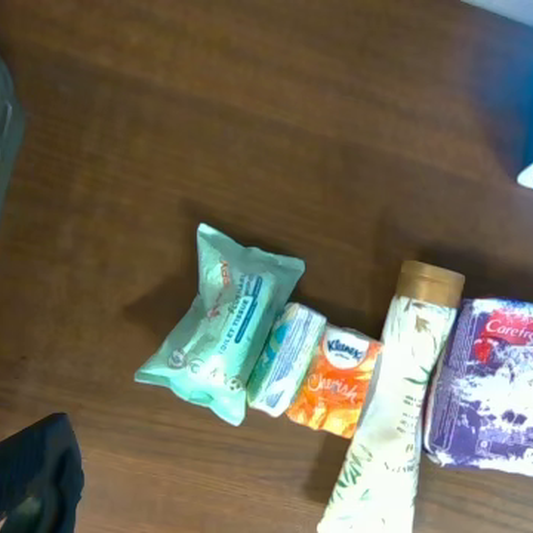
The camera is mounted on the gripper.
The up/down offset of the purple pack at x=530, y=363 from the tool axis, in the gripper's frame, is 0.135m down.
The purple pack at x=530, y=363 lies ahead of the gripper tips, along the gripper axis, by 0.201m.
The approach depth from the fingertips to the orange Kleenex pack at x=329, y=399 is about 0.199m.
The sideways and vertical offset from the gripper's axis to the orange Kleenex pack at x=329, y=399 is 0.007m to the right and 0.165m down.
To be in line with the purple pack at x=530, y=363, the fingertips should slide 0.147m to the right.
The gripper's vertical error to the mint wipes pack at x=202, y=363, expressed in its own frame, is 0.126m down.
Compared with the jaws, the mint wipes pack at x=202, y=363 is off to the left.
